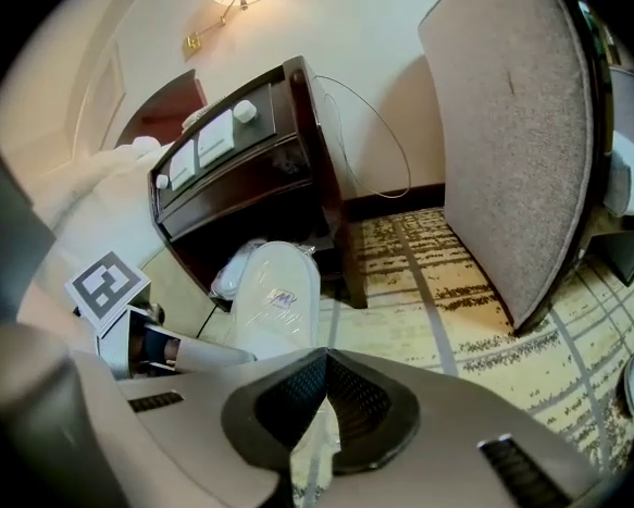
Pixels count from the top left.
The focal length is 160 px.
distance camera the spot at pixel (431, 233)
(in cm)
Depth: 51.9 centimeters.

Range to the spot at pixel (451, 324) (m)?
Roughly 0.258 meters.

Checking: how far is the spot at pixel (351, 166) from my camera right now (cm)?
66.5 centimeters or so.

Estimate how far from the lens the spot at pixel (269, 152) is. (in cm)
It's roughly 22.4 centimeters from the lens.

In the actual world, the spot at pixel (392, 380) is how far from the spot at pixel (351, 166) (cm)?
Estimated: 75.7 centimeters.

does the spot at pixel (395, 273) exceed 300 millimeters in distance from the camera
Yes

